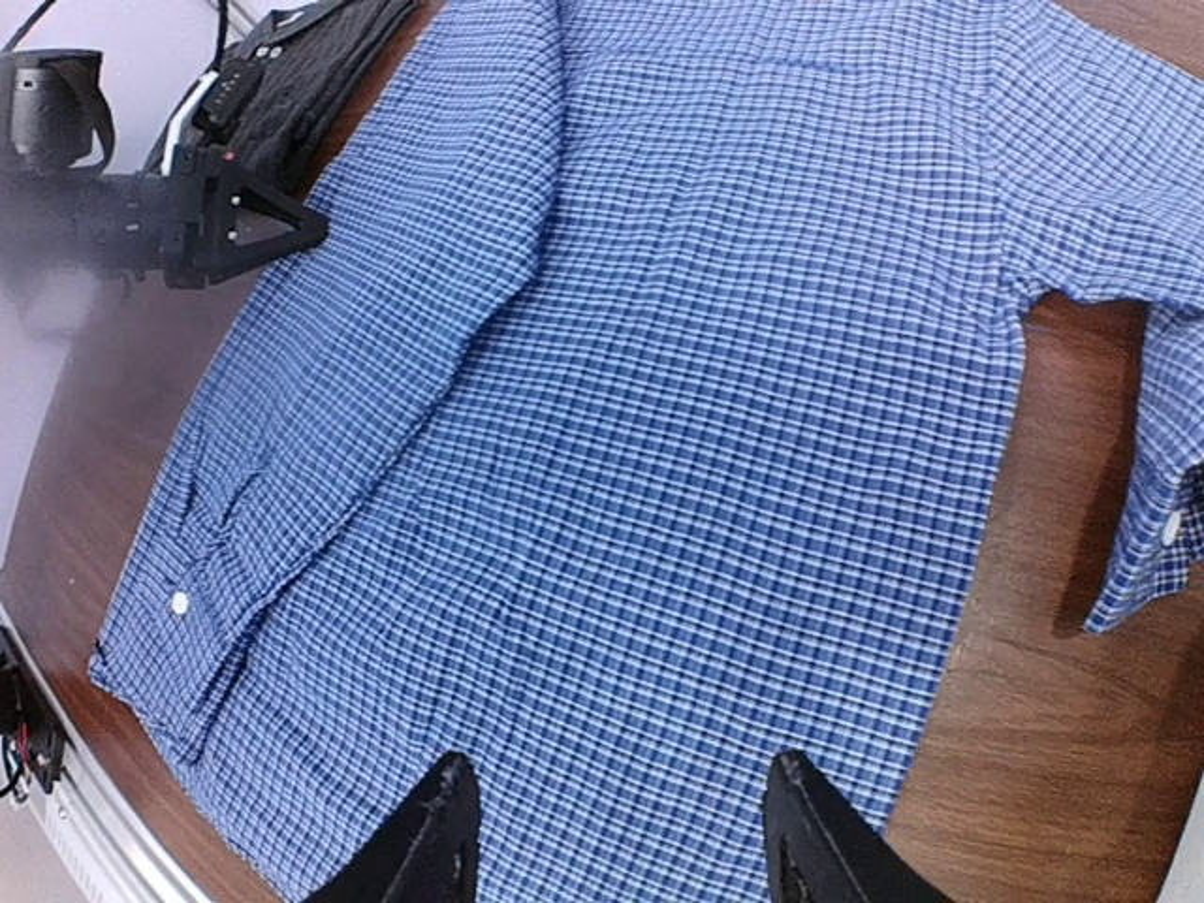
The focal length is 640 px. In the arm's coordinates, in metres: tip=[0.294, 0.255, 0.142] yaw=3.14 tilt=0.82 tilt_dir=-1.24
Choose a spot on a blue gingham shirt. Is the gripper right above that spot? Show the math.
Blue gingham shirt: at (578, 478)
Going straight down, the gripper lands at: (740, 722)
Error right in the image ≈ -0.057 m
Error up in the image ≈ 0.094 m
Image right, in the arm's axes = (cos(yaw), sin(yaw)) = (cos(3.14), sin(3.14)) = (-1.000, 0.002)
Image up, in the arm's axes = (-sin(yaw), cos(yaw)) = (-0.002, -1.000)
Move = error right × image right + error up × image up = -0.057 × (-1.000, 0.002) + 0.094 × (-0.002, -1.000) = (0.057, -0.094) m
Goal = tip + move = (0.294, 0.255) + (0.057, -0.094) = (0.351, 0.161) m
Distance to move = √(0.057² + (-0.094)²) = 0.110 m
Lined up (within 0.02 m)? 0.110 ≥ 0.02, so no
